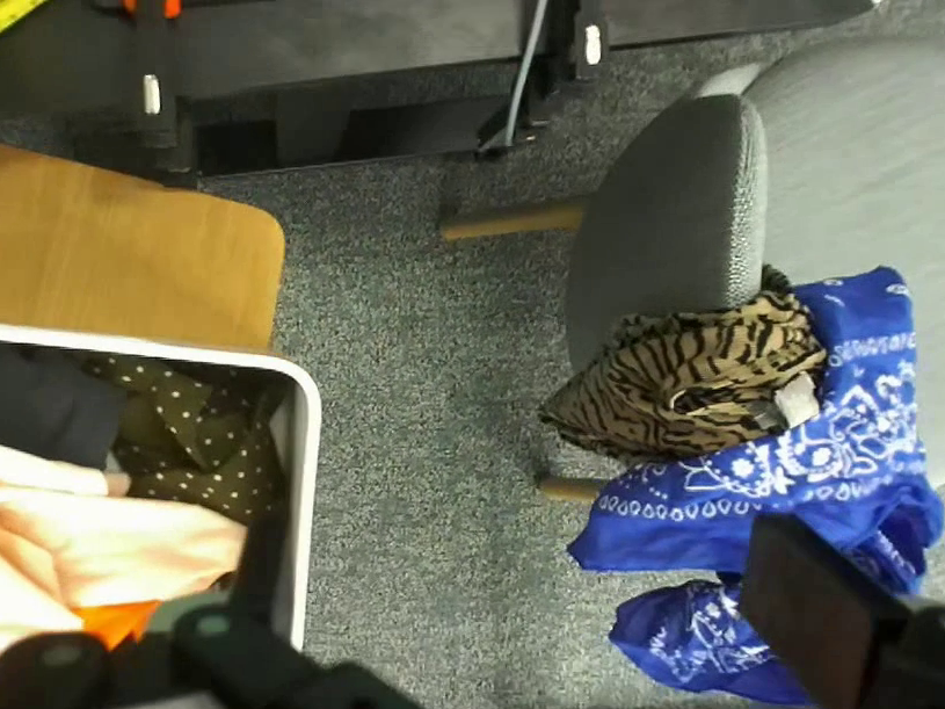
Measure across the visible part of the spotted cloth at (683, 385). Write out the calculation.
Actual span ≈ 8.8 cm
Edge pixels: (660, 317), (706, 452)
Span in pixels = sqrt((706 - 660)^2 + (452 - 317)^2) = 143 px
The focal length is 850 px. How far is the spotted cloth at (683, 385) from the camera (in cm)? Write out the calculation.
Distance from the camera = focal length * actual span / span in pixels = 850 * 8.8 / 143 = 52.3 cm
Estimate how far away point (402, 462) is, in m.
1.32
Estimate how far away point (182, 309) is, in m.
0.58
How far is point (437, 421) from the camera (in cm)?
131.2
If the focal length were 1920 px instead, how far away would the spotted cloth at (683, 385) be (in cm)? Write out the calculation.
Distance from the camera = focal length * actual span / span in pixels = 1920 * 8.8 / 143 = 118.2 cm
